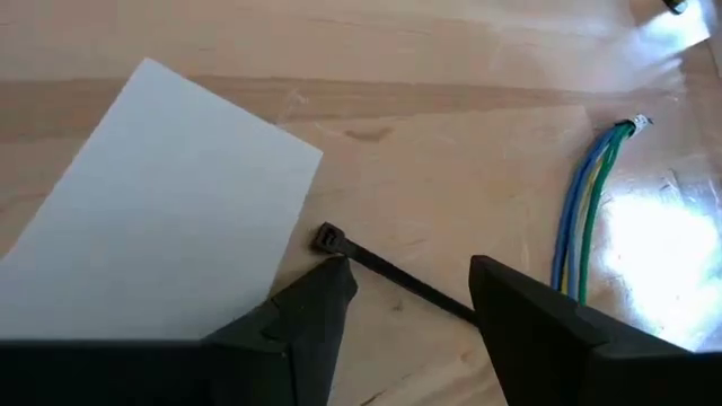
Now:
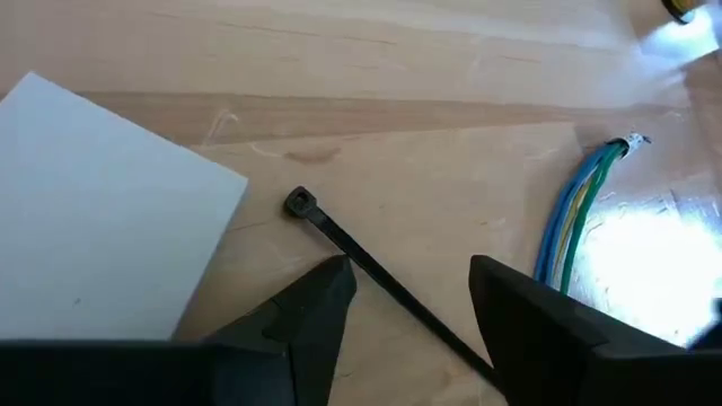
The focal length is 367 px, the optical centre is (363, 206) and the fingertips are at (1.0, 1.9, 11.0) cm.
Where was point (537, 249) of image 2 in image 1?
[559, 221]
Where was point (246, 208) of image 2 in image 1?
[319, 179]
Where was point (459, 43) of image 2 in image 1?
[481, 32]
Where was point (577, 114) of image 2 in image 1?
[588, 97]
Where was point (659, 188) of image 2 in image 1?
[661, 166]
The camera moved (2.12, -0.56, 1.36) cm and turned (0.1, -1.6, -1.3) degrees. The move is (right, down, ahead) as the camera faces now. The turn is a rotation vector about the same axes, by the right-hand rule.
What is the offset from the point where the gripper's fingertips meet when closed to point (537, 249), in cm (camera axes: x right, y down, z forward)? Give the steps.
In image 1: (559, 221)
Lens distortion: small
Corrected for the turn = (559, 221) rotated by (-0.1, 1.6, 1.3) degrees = (572, 227)
Disparity in x = 572 - 537 = 35 px
Pixels from centre = 572 - 363 = 209 px
Depth = (focal length × move right - pixels from centre × move ahead) / disparity = (367 × 2.12 - 209 × 1.36) / 35 = (778.04 - 284.24) / 35 = 493.8 / 35 = 14.1 cm
Right of the camera = (x - centre x) × depth / focal length = (537 - 363) × 14.1 / 367 = 6.7 cm
Down from the camera = (y - centre y) × depth / focal length = (249 - 206) × 14.1 / 367 = 1.7 cm
Offset = (right, down, depth) - fingertips = (6.7, 1.7, 14.1) - (1.0, 1.9, 11.0) = (5.7, -0.2, 3.1) cm
If I closed now, would that point be between the fingertips? no
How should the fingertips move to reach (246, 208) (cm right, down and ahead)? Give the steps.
In image 1: (319, 179)
Lens distortion: small
Corrected for the turn = (319, 179) rotated by (-0.1, 1.6, 1.3) degrees = (330, 179)
Disparity in x = 330 - 246 = 84 px
Pixels from centre = 330 - 363 = -33 px
Depth = (focal length × move right - pixels from centre × move ahead) / disparity = (367 × 2.12 - (-33) × 1.36) / 84 = (778.04 - (-44.88)) / 84 = 822.92 / 84 = 9.8 cm
Right of the camera = (x - centre x) × depth / focal length = (246 - 363) × 9.8 / 367 = -3.1 cm
Down from the camera = (y - centre y) × depth / focal length = (208 - 206) × 9.8 / 367 = 0.1 cm
Offset = (right, down, depth) - fingertips = (-3.1, 0.1, 9.8) - (1.0, 1.9, 11.0) = (-4.1, -1.8, -1.2) cm
If I closed now, would that point be between the fingertips? no
